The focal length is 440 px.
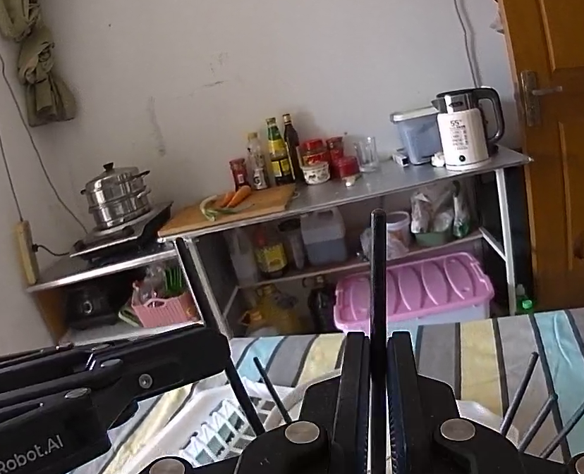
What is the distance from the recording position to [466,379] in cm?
44.2

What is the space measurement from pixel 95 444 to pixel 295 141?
1.606 metres

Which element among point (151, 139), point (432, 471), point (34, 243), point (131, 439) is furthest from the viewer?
point (151, 139)

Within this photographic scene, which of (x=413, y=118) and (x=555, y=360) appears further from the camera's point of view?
(x=413, y=118)

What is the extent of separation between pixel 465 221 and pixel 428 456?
1.628 m

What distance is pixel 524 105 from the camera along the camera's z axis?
1.202 m

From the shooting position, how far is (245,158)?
5.627 feet

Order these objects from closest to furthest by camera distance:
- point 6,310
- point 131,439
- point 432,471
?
point 432,471, point 131,439, point 6,310

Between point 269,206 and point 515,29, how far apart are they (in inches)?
38.46

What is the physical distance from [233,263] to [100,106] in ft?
2.997

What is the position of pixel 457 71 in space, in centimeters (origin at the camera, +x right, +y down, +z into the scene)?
(62.5, -65.5, 152.3)

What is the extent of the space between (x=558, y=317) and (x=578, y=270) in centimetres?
113.8

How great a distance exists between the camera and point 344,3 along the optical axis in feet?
4.908

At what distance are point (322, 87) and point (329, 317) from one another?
2.961 feet

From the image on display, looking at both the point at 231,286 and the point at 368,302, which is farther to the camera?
the point at 231,286

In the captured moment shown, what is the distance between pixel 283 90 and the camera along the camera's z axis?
1626mm

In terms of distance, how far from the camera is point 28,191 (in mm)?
1540

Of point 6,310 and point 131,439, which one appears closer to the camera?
point 131,439

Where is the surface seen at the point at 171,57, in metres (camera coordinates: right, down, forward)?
(-0.521, -0.725, 1.636)

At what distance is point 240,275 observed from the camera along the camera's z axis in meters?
1.691

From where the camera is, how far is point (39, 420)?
86mm

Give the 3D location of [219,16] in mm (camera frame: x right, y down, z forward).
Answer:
(-320, -869, 1564)

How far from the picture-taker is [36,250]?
1.514 meters
